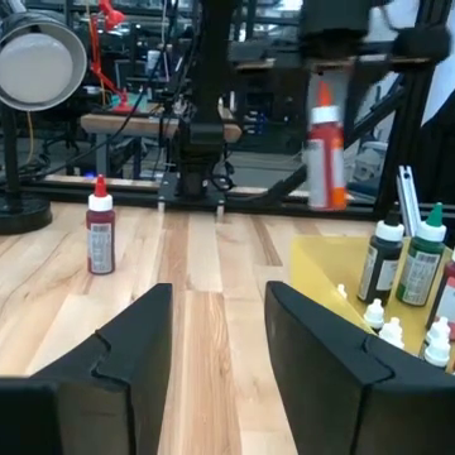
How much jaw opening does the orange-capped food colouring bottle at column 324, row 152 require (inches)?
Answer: about 1.3 inches
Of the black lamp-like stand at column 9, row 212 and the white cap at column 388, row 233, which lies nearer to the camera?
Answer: the white cap
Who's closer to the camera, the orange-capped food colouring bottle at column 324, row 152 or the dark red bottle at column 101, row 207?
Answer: the orange-capped food colouring bottle
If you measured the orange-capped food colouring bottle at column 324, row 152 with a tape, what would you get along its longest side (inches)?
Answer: about 4.7 inches
